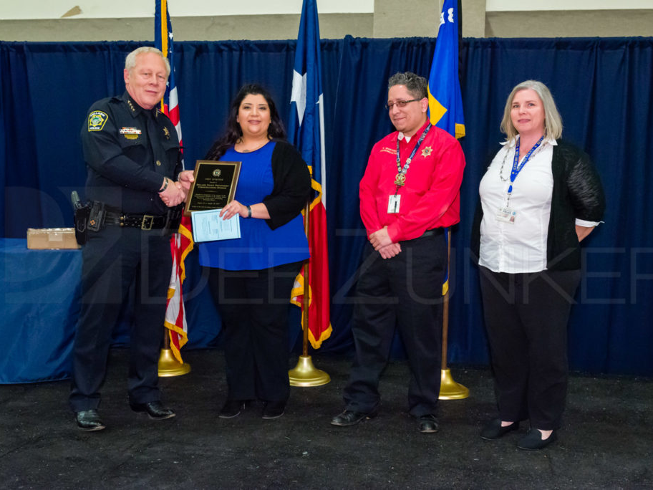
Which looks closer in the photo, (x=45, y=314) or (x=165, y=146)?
(x=165, y=146)

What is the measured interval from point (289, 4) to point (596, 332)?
3.13 m

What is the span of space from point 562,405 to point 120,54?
3711mm

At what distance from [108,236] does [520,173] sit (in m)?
1.77

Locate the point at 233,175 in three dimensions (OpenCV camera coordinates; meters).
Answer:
(-0.41, -0.31, 2.89)

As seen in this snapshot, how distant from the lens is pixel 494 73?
13.9ft

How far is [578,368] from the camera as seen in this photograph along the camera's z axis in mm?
4247

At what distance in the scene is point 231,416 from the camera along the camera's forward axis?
10.3 ft

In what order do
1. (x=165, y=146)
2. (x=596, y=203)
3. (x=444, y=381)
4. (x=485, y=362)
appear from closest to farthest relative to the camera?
(x=596, y=203) < (x=165, y=146) < (x=444, y=381) < (x=485, y=362)

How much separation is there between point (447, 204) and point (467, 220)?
1483 mm

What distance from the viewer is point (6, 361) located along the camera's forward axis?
366cm

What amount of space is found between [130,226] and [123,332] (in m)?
2.01

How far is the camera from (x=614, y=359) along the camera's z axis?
13.8ft

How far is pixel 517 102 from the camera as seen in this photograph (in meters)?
2.62

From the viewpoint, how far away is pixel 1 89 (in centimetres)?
475

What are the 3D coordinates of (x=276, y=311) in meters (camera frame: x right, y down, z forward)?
(-0.23, 0.31, 3.05)

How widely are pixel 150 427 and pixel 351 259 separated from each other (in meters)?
1.91

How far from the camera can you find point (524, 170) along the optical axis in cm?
260

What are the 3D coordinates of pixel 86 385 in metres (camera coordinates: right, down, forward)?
(-1.08, 0.63, 2.97)

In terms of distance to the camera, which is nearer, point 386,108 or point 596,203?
point 596,203

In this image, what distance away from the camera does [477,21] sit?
444cm

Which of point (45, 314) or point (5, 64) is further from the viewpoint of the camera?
point (5, 64)

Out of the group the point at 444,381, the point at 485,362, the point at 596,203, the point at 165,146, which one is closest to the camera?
the point at 596,203
